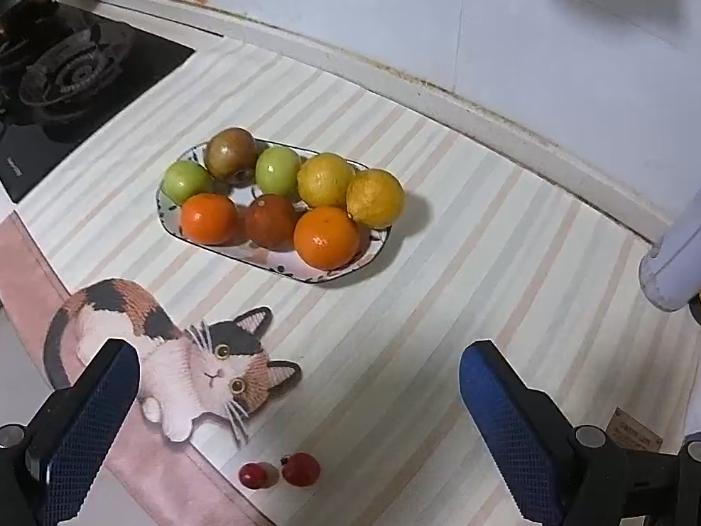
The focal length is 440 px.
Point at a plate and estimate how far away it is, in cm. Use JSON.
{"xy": [278, 262], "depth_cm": 45.2}
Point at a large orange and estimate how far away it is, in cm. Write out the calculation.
Location: (326, 237)
Edge pixels: (305, 213), (346, 263)
Size in pixels = sqrt((346 - 305)**2 + (263 - 213)**2) = 65 px
Actual size ~ 6.3 cm
Distance = focal length * actual size / size in pixels = 440 * 6.3 / 65 = 42.6 cm
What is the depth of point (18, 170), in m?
0.631
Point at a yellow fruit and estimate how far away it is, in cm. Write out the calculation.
Location: (377, 192)
Edge pixels: (349, 185), (401, 211)
Size in pixels = sqrt((401 - 349)**2 + (211 - 185)**2) = 58 px
Actual size ~ 5.6 cm
Distance = focal length * actual size / size in pixels = 440 * 5.6 / 58 = 42.5 cm
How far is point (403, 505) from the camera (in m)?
0.317
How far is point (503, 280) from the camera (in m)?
0.419
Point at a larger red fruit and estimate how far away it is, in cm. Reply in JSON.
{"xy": [298, 470], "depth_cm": 32.9}
